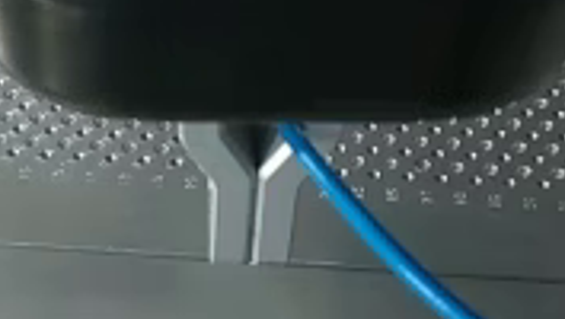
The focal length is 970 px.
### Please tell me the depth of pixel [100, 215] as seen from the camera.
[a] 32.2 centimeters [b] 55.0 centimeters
[b]

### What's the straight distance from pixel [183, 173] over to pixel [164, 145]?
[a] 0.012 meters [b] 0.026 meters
[b]

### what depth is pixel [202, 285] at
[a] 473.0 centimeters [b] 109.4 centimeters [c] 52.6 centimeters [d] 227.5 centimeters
[c]

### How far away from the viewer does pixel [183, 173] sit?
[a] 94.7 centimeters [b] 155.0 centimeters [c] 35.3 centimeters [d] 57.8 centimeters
[d]

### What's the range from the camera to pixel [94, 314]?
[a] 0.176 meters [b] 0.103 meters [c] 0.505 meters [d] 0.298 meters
[c]

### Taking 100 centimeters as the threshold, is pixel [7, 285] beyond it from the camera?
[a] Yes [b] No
[b]

